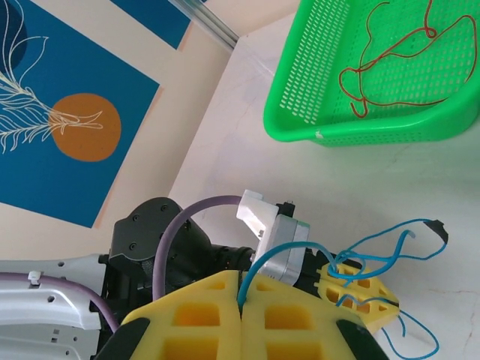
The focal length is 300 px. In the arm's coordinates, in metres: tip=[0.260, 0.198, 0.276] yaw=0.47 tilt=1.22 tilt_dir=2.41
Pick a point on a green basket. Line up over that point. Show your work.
Green basket: pixel (307, 108)
Going straight down, the gripper lands at: (464, 346)
Gap right in the image: about -0.080 m
Gap up in the image: about 0.321 m
Image right, in the arm's axes = (cos(yaw), sin(yaw)) = (cos(0.47), sin(0.47)) = (0.892, 0.453)
Image up, in the arm's axes = (-sin(yaw), cos(yaw)) = (-0.453, 0.892)
Move = gap right * image right + gap up * image up = -0.080 * (0.892, 0.453) + 0.321 * (-0.453, 0.892) = (-0.217, 0.250) m
Goal = tip + move = (0.260, 0.198) + (-0.217, 0.250) = (0.043, 0.448) m
Distance to move = sqrt((-0.217)^2 + 0.250^2) = 0.331 m
Lined up before the move (within 0.02 m)? 0.331 >= 0.02, so no
